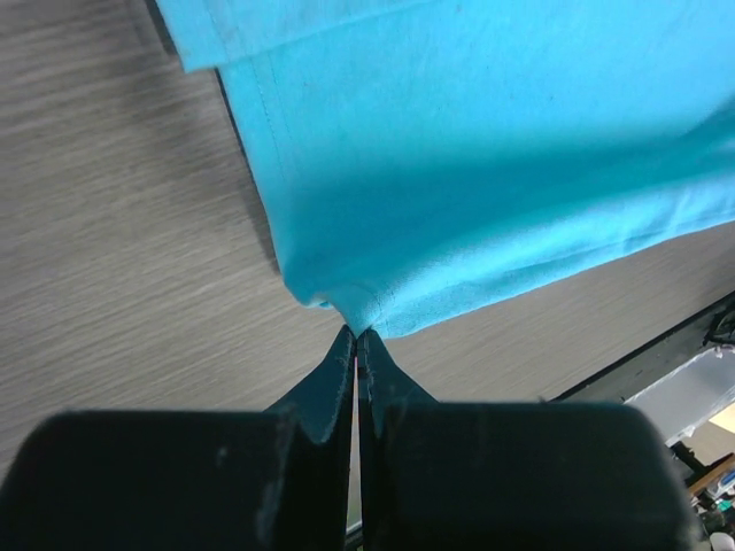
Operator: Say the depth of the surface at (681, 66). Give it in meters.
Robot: approximately 0.240 meters
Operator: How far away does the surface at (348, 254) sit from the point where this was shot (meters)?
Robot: approximately 0.205 meters
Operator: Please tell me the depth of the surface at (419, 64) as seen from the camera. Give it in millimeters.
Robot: approximately 171 millimeters
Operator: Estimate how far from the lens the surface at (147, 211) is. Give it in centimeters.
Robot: approximately 15.9 centimeters
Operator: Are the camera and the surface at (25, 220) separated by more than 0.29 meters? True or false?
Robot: false
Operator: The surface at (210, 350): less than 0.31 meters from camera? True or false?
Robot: true
